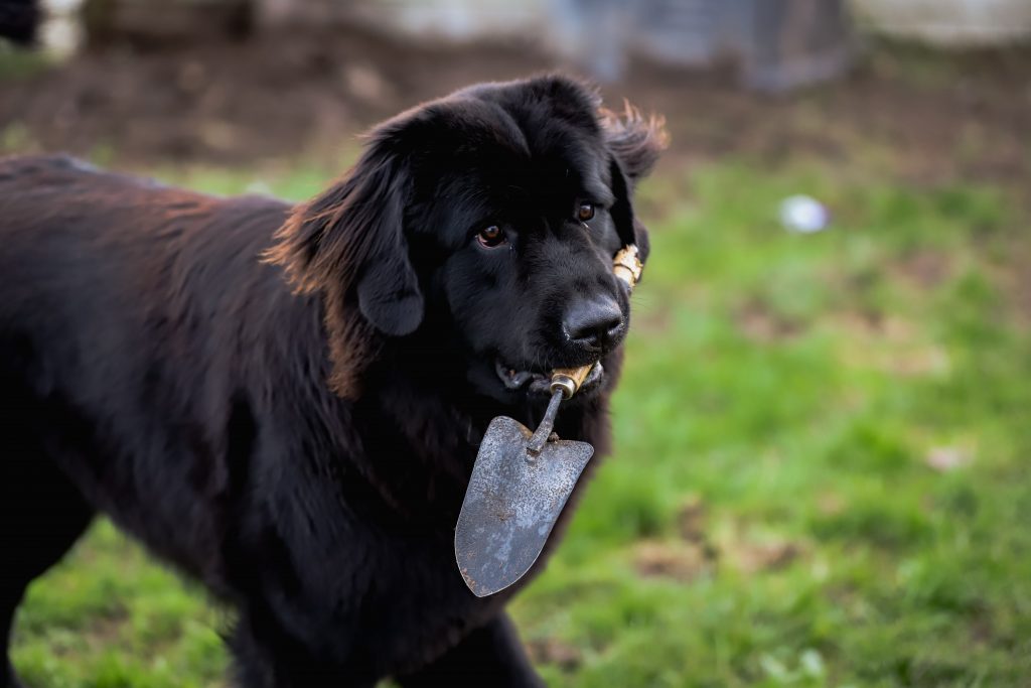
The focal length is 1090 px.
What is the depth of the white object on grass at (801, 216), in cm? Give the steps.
Endpoints: (779, 213), (828, 214)
Physical size ≈ 27.7 cm
Size in pixels = √((828 − 779)² + (214 − 213)²) = 49 px
Depth = focal length × physical size ÷ size in pixels = 1090 × 27.7 ÷ 49 = 616.2 cm
